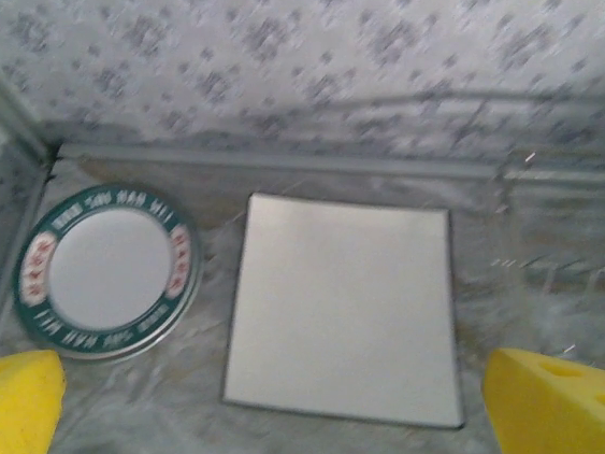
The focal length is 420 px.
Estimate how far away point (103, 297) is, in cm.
42.9
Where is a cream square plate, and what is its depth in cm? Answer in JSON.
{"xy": [343, 332], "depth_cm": 43.0}
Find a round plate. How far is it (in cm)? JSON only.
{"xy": [106, 275], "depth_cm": 44.0}
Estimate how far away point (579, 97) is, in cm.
41.9
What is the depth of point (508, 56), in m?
0.383
